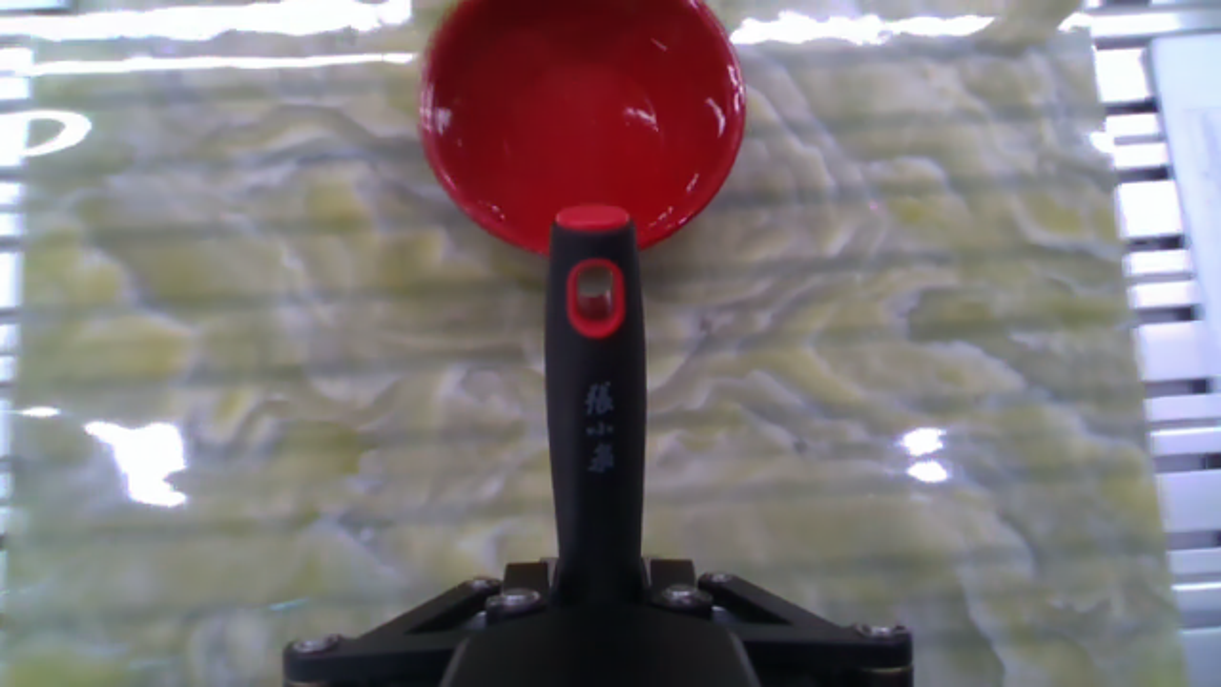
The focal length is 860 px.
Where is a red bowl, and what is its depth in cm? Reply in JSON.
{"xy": [582, 98], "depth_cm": 47.5}
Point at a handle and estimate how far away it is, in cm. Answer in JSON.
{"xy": [596, 552], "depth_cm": 14.6}
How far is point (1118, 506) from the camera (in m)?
0.454
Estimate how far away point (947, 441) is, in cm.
45.8
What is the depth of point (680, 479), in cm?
45.3
